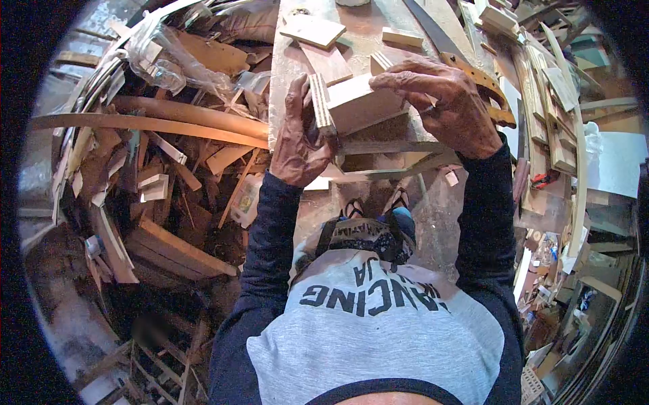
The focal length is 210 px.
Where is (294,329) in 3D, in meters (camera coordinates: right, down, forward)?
(-0.042, 0.123, 0.185)

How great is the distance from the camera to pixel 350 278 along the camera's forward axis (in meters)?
0.300

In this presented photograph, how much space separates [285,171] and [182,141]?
3.574 feet

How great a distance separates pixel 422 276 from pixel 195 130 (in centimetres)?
123.2

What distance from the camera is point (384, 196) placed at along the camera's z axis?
4.077ft

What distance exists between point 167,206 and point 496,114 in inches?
70.40

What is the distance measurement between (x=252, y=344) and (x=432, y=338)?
0.182m

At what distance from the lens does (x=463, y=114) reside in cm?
14.4

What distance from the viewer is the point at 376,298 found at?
23.5 centimetres

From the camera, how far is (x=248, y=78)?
2.901ft

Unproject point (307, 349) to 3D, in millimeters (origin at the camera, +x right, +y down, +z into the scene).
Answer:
(-27, 130, 160)

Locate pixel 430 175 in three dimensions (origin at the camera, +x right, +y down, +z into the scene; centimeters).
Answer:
(58.6, -21.2, 118.9)

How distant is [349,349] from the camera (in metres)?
0.160

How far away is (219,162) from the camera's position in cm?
113.3

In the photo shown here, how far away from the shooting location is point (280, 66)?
11.85 inches

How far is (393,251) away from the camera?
396 millimetres
